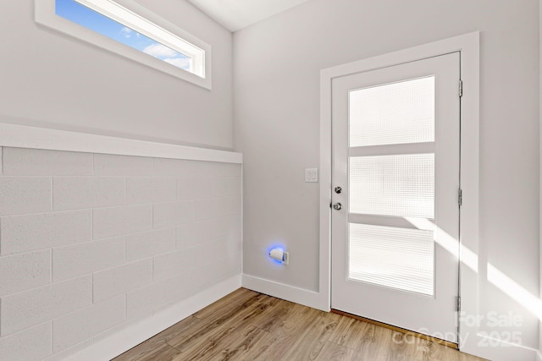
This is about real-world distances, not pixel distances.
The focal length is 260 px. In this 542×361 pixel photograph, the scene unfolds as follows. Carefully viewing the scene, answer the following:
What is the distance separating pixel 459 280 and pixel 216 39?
284 centimetres

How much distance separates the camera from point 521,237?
1.54 metres

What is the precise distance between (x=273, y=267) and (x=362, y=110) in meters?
1.62

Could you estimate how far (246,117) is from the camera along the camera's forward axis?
269 cm

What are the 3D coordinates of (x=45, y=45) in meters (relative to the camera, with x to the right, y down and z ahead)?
(-1.25, -0.75, 1.45)

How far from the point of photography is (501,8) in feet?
5.18

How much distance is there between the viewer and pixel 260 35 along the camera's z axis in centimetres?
258

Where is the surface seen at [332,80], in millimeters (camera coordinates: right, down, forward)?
(510, -830, 2170)

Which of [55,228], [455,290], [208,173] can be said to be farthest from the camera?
[208,173]

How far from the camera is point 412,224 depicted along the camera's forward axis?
185 cm

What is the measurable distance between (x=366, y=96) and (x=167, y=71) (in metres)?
1.57

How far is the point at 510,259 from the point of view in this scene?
1.57 metres

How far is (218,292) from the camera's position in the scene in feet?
7.98

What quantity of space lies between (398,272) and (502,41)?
1622 mm

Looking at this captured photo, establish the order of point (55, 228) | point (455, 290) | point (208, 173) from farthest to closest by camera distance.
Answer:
1. point (208, 173)
2. point (455, 290)
3. point (55, 228)

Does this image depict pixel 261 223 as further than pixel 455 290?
Yes

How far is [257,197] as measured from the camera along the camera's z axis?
262 cm

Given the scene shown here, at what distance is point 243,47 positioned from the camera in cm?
270

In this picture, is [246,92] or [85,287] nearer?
[85,287]

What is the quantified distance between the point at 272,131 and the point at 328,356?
6.02 ft

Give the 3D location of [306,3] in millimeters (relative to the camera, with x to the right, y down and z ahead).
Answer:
(309, -1558, 2301)

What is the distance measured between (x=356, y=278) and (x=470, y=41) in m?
1.80

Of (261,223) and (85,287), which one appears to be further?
(261,223)
